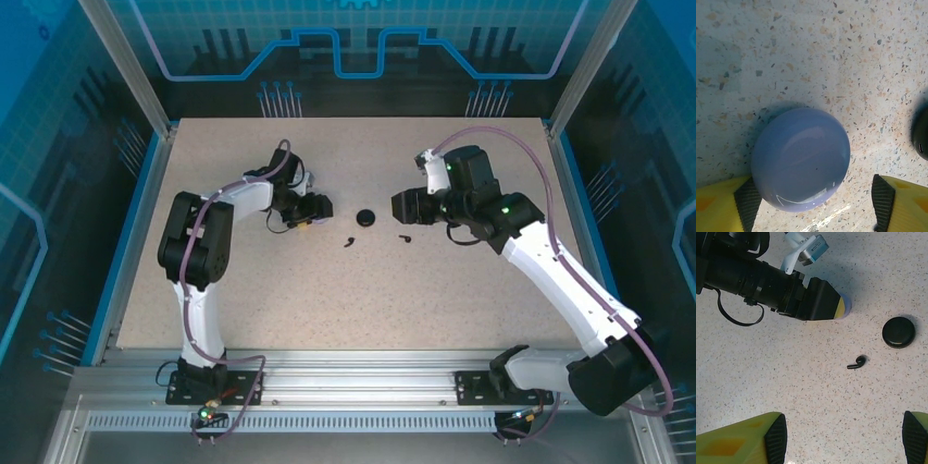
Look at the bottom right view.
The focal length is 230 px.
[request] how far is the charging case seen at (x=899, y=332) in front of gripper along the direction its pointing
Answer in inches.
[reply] Roughly 9.5 inches ahead of the tips.
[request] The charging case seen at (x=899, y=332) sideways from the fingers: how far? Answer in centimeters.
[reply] 8.3 centimeters to the right, roughly.
